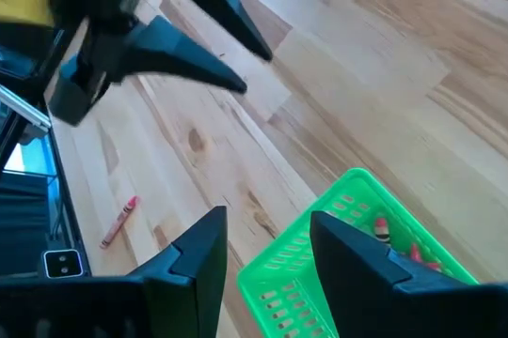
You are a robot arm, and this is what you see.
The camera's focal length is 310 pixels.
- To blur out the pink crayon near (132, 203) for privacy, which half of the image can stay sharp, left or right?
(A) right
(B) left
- (A) right
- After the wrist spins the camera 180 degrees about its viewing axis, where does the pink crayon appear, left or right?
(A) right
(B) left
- (A) right
